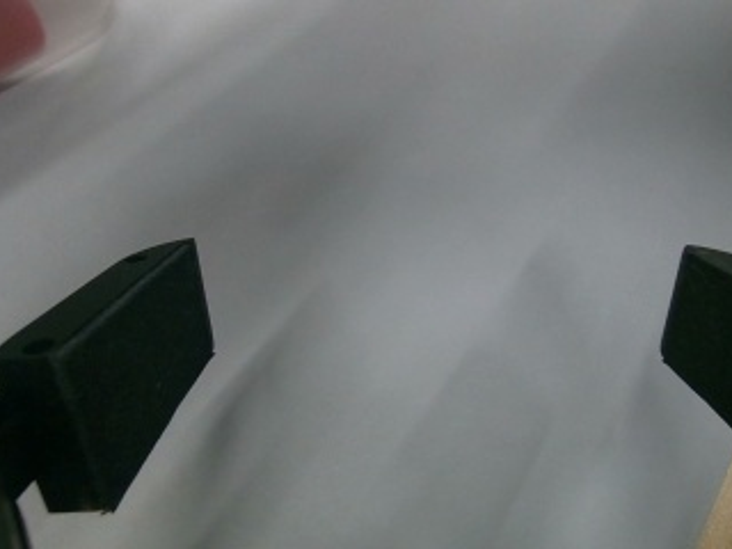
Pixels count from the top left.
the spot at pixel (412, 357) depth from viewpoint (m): 0.120
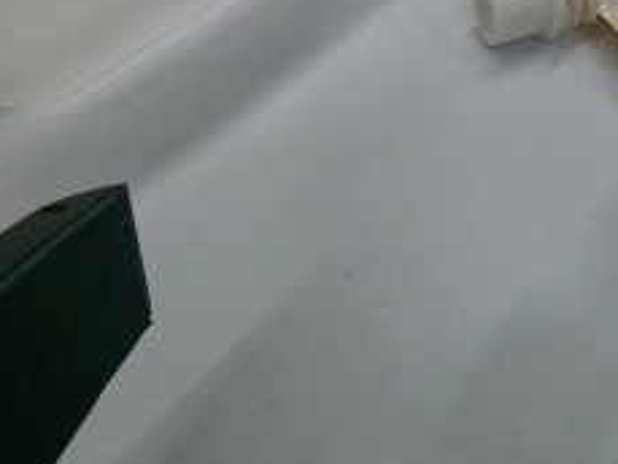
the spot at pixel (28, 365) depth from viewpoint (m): 0.070
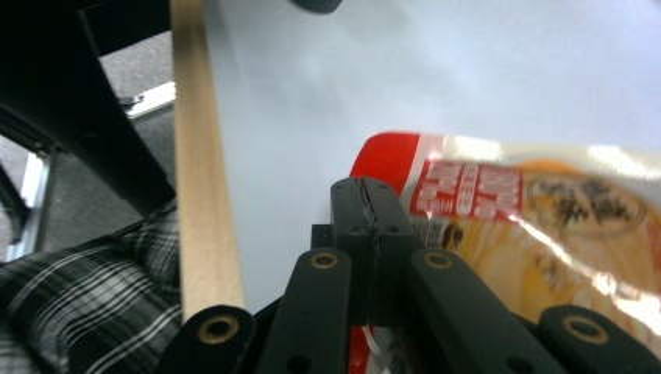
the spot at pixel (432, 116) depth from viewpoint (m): 0.129
